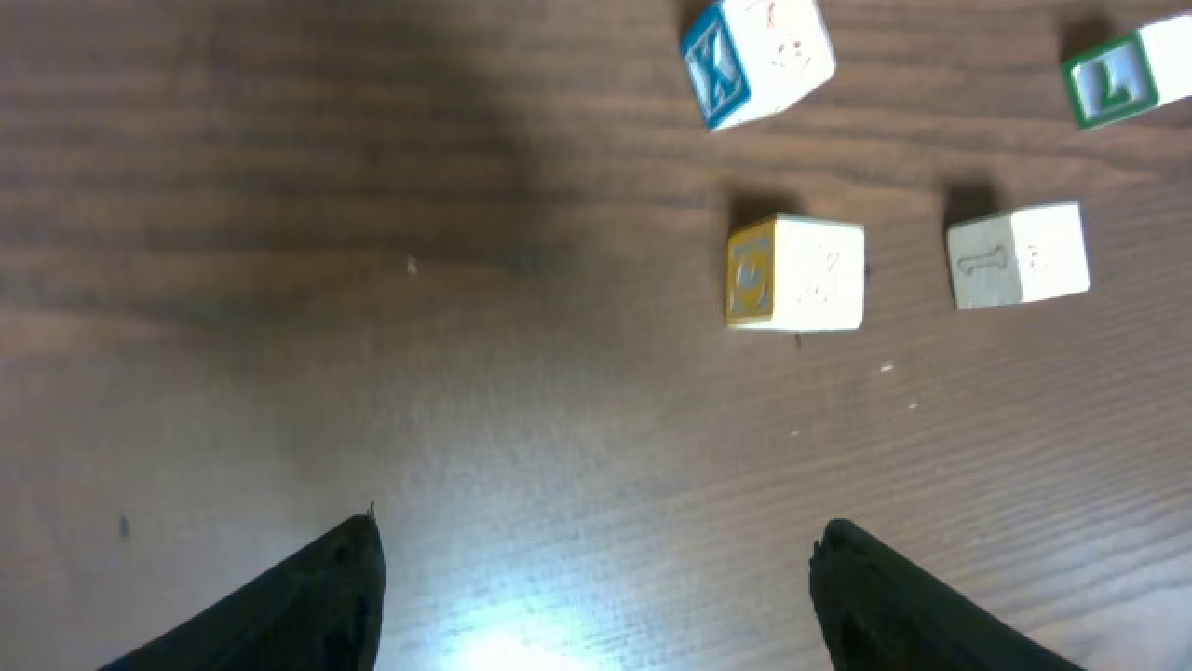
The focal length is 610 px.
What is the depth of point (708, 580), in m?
0.20
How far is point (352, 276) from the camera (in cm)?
16.9
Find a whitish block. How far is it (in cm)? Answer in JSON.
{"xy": [758, 56], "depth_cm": 17.5}
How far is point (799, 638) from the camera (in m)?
0.20
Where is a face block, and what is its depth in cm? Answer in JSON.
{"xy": [1015, 252], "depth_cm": 20.0}
